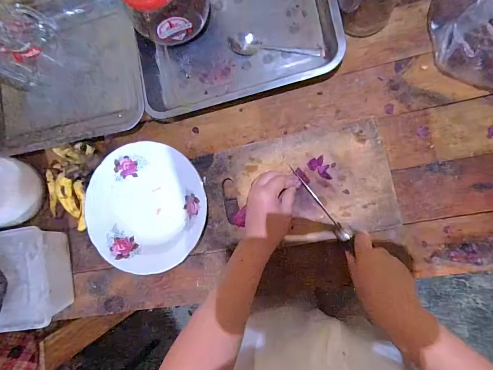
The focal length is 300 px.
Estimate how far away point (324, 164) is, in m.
0.487
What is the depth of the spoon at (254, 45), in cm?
50.4
